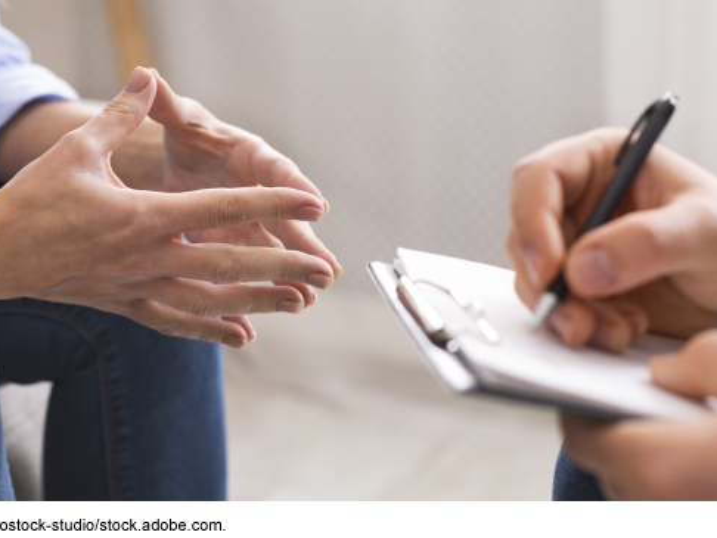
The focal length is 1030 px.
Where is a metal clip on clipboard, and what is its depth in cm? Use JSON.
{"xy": [437, 320], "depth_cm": 52.6}
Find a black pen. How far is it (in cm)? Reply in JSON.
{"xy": [615, 189], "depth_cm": 55.2}
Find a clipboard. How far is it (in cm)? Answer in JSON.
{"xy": [468, 367], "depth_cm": 47.8}
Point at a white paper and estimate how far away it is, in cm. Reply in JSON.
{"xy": [546, 350], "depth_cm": 51.6}
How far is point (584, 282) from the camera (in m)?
0.512
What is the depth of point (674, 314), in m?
0.585
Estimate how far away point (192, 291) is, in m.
0.679
